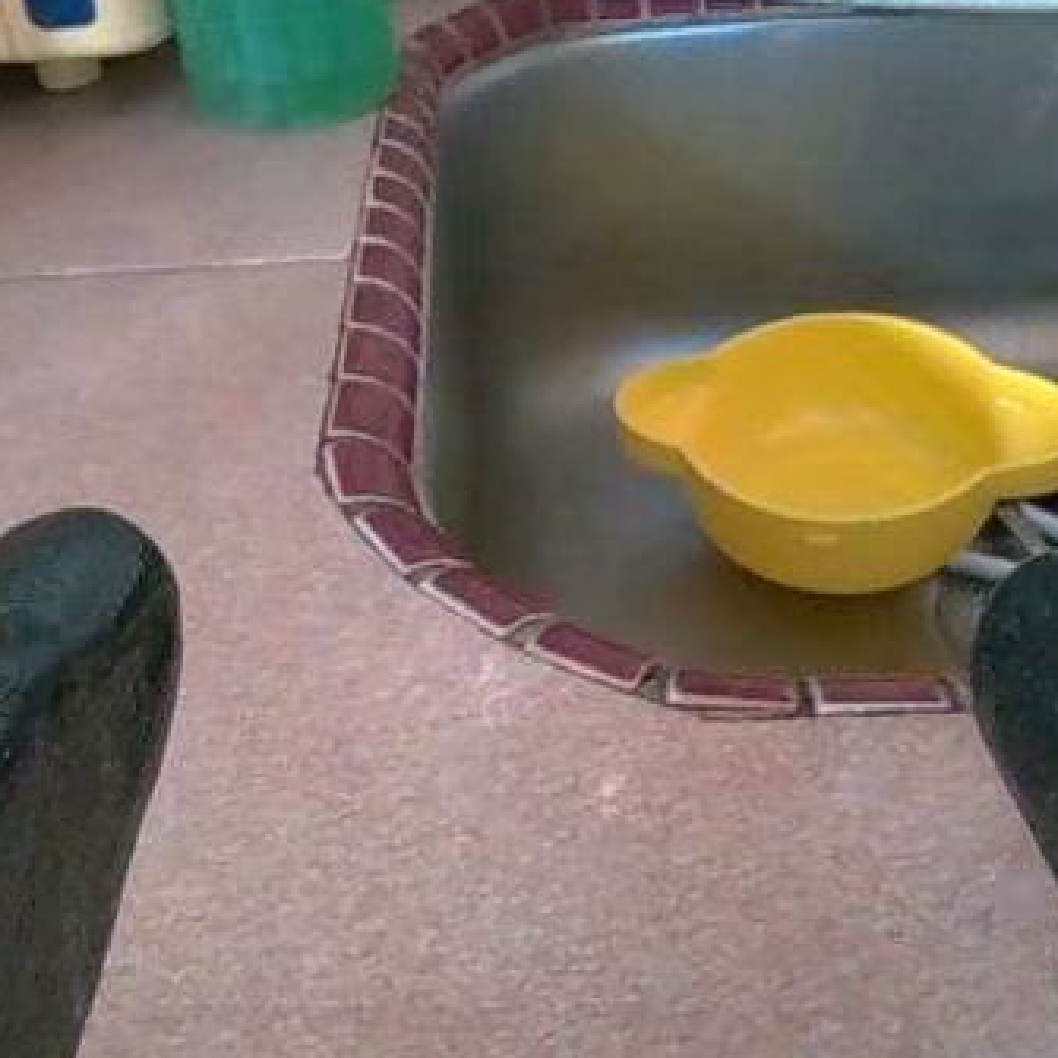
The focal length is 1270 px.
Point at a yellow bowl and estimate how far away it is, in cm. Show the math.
Location: (844, 450)
Edge pixels: (693, 502), (1052, 382)
Size in pixels = √((1052 − 693)² + (502 − 382)²) = 379 px
Actual size ≈ 11.8 cm
Distance = focal length × actual size / size in pixels = 1270 × 11.8 / 379 = 39.5 cm
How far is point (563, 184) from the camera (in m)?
0.437
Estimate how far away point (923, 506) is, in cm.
36.5
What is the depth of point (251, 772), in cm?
17.3
